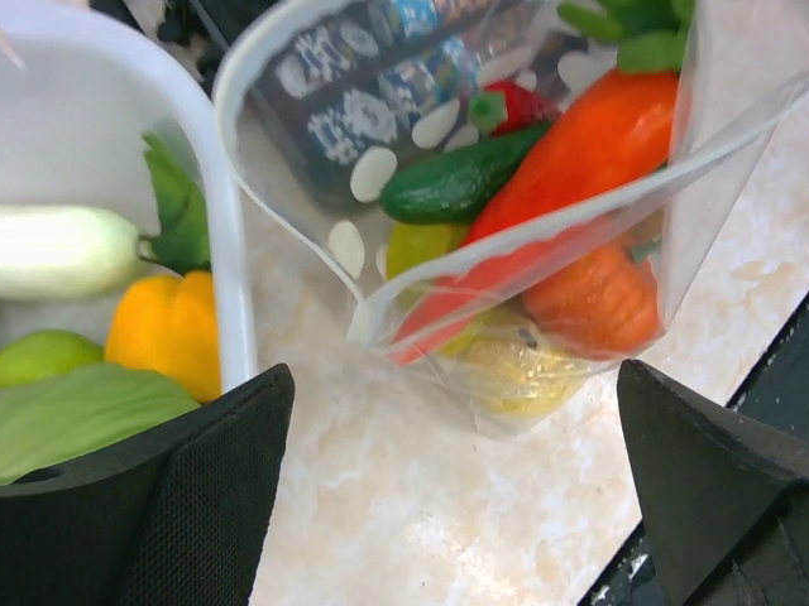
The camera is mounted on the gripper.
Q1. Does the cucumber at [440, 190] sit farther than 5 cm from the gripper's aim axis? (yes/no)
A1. No

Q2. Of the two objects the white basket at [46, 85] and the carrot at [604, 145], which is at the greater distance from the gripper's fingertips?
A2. The white basket

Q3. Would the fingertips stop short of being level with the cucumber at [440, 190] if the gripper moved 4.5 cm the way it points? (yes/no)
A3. Yes

